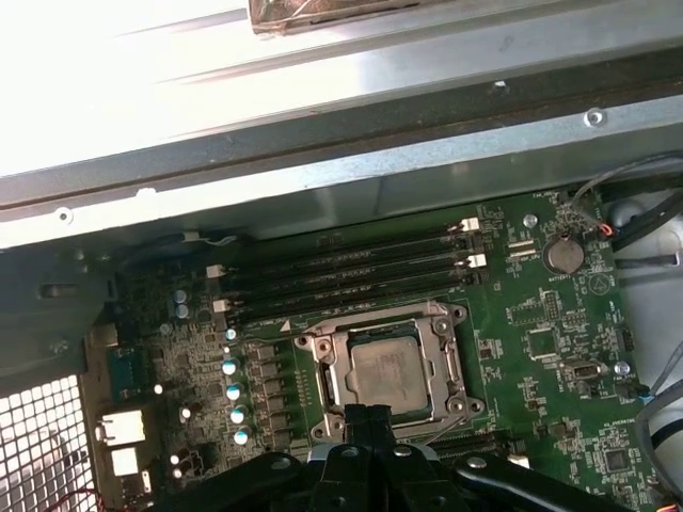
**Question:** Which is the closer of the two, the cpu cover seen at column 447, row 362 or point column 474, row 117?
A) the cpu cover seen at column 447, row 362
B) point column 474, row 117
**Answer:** B)

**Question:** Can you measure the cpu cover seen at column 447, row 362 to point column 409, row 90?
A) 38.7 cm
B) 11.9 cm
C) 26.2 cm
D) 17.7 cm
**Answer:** D)

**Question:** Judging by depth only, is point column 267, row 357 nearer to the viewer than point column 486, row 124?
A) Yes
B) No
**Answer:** B)

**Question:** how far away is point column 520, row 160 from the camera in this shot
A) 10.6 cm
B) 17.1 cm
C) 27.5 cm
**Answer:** B)

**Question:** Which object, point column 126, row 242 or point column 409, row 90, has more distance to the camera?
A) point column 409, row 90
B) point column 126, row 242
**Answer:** A)

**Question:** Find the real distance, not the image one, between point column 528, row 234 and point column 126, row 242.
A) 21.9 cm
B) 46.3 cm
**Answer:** A)

